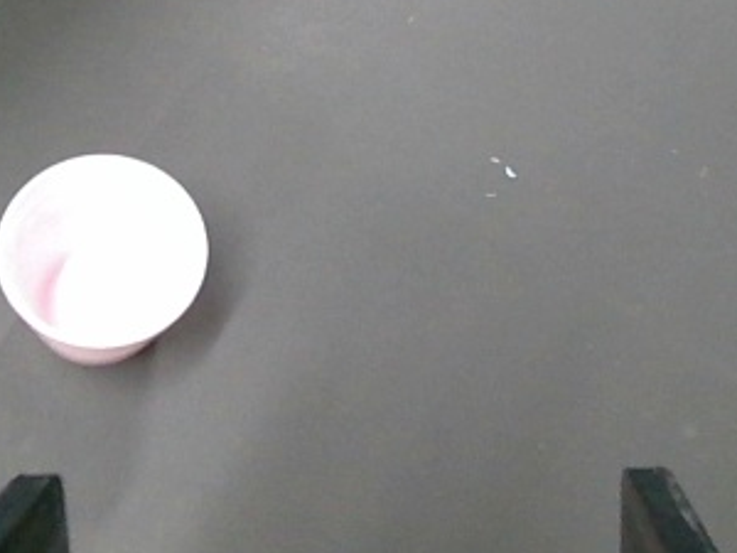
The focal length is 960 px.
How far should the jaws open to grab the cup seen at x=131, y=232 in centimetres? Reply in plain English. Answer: My estimate is 8.0 cm.
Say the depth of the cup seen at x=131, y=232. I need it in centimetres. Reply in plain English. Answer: About 39.5 cm from the camera.
